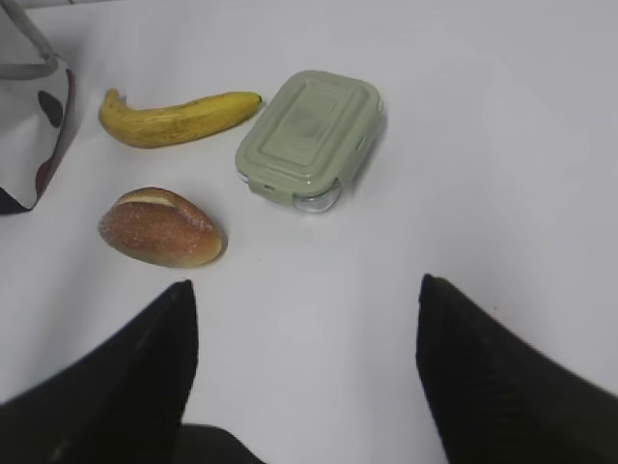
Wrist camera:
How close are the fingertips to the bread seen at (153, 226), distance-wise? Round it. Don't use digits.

Thirty centimetres.

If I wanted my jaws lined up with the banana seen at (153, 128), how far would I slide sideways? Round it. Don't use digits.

Fifteen centimetres left.

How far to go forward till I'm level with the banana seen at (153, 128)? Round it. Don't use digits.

Thirty-nine centimetres.

